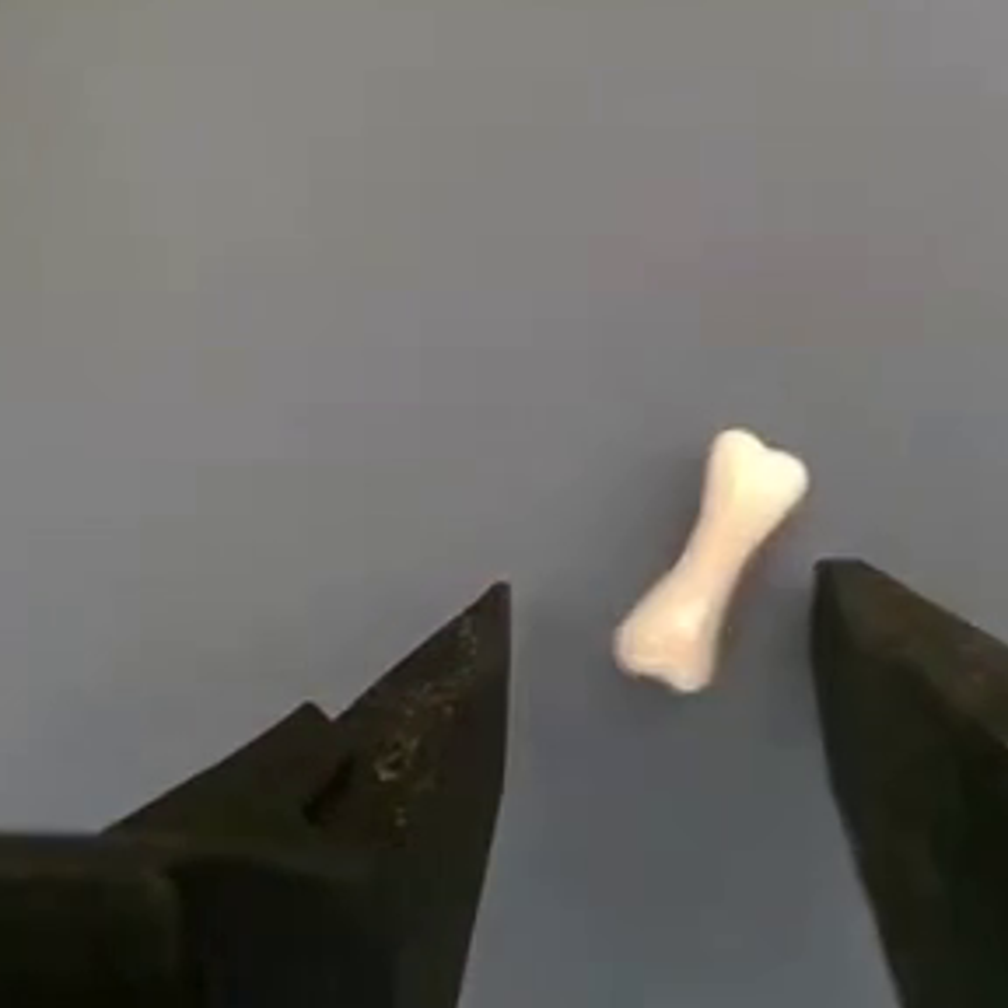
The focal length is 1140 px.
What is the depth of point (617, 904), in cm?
10.7
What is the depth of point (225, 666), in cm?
11.2
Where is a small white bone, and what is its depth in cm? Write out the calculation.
Location: (715, 558)
Endpoints: (651, 681), (768, 446)
Size in pixels = √((768 - 651)² + (681 - 446)²) = 263 px
Physical size ≈ 2.5 cm
Depth = focal length × physical size / size in pixels = 1140 × 2.5 / 263 = 10.8 cm
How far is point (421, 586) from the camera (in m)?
0.11
